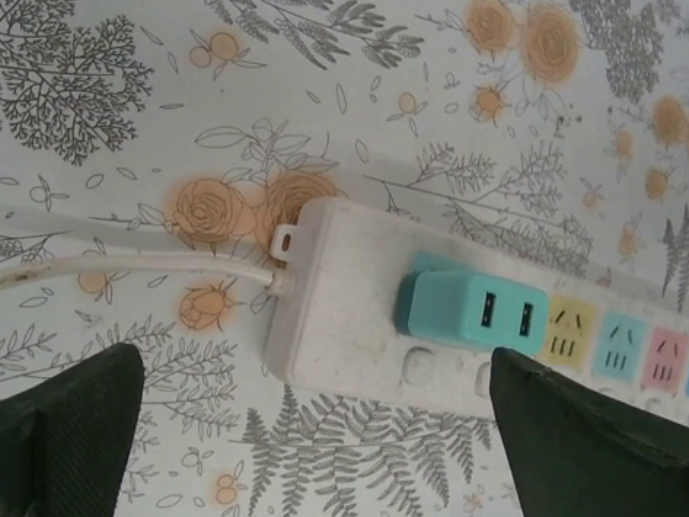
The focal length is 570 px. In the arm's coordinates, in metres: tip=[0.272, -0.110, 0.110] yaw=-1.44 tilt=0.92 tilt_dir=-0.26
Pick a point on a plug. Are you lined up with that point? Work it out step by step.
Plug: at (468, 318)
Where the gripper would land if it went straight down: (210, 321)
Error right in the picture ≈ 0.071 m
Error up in the picture ≈ 0.005 m
Picture right, in the arm's axes = (cos(yaw), sin(yaw)) = (cos(-1.44), sin(-1.44)) = (0.130, -0.991)
Picture up, in the arm's axes = (-sin(yaw), cos(yaw)) = (0.991, 0.130)
Move = error right × picture right + error up × picture up = 0.071 × (0.130, -0.991) + 0.005 × (0.991, 0.130) = (0.014, -0.070) m
Target = tip + move = (0.272, -0.110) + (0.014, -0.070) = (0.286, -0.180) m
Length of the move = √(0.014² + (-0.070)²) = 0.071 m
Lined up (within 0.02 m)? 0.071 ≥ 0.02, so no
